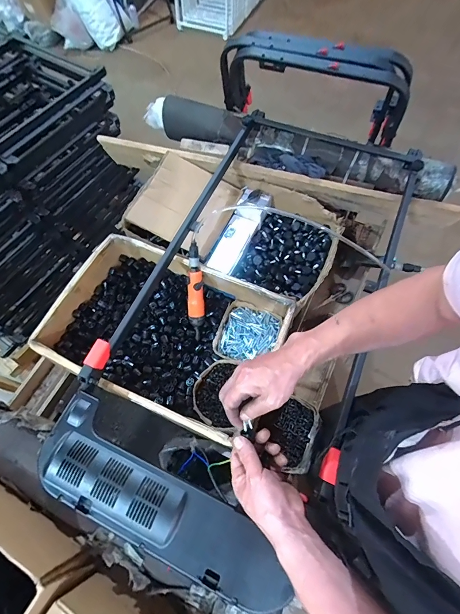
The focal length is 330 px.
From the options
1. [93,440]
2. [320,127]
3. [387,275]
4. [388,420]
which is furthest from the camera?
[320,127]

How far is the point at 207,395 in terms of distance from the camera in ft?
2.569

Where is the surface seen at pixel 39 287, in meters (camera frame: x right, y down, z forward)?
(-0.887, -0.090, 1.524)

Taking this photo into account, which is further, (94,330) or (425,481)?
(94,330)

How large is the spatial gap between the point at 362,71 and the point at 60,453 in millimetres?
1059

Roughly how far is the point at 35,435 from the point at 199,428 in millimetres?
327

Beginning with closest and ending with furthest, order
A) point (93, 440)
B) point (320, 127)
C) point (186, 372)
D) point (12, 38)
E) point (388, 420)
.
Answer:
point (388, 420), point (93, 440), point (186, 372), point (12, 38), point (320, 127)

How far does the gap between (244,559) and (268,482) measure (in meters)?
0.162

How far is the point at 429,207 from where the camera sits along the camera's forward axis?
0.851 metres

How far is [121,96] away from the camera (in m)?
2.215

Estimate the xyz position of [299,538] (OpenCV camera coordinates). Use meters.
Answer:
(0.090, 0.300, 0.424)

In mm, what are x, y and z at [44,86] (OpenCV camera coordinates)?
(-886, -1054, 1560)

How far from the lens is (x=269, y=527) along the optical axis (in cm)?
42.8

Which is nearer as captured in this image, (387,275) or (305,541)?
(305,541)

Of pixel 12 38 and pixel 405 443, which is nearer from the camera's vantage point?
pixel 405 443

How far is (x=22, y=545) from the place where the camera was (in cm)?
51.6

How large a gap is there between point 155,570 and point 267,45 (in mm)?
1262

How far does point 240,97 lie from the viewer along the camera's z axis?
1.085 m

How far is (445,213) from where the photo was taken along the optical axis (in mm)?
863

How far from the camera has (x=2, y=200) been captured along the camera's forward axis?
3.944 feet

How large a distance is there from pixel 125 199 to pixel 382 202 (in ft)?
4.814

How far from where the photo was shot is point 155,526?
0.527m

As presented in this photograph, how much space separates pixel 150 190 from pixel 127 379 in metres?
0.557
